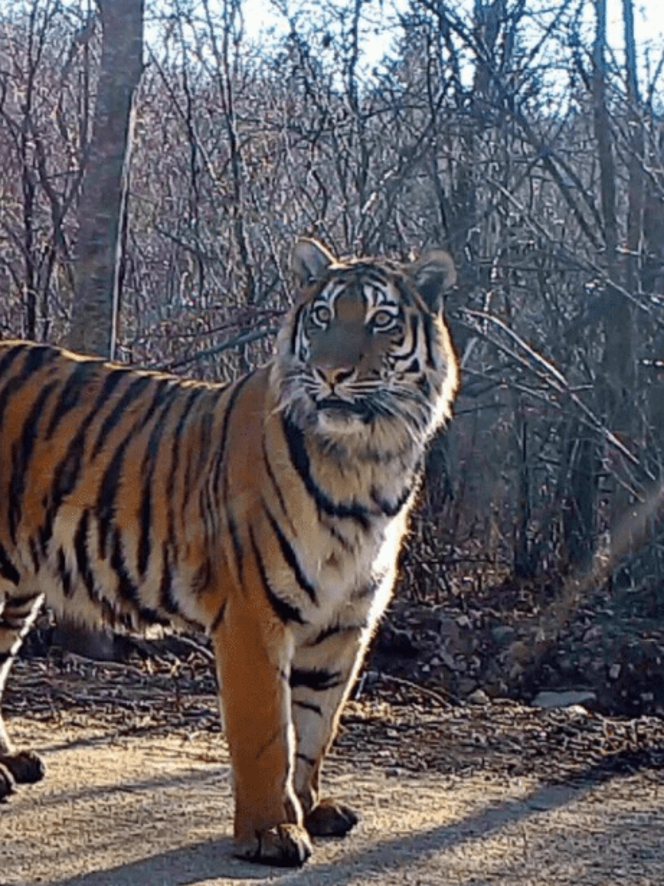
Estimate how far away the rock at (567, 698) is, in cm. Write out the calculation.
Edge pixels: (531, 700), (596, 698)
Physical size ≈ 32.6 cm
Size in pixels = sqrt((596 - 531)^2 + (700 - 698)^2) = 65 px
Focal length ≈ 1640 px
Depth = focal length * physical size / size in pixels = 1640 * 32.6 / 65 = 822.5 cm
